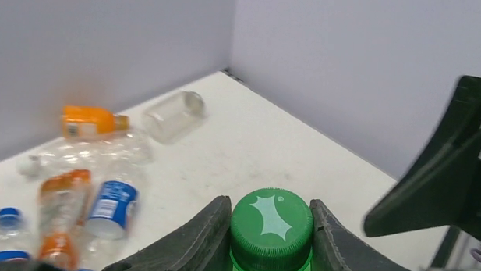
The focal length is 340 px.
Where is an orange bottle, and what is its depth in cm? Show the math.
Location: (88, 121)
Opposite edges: (95, 107), (95, 136)
Size in pixels = 136 - 107 = 29 px
Physical size ~ 5.8 cm
Distance = focal length * physical size / size in pixels = 340 * 5.8 / 29 = 68.0 cm
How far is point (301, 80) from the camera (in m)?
0.860
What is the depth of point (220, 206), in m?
0.127
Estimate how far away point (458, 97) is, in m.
0.217
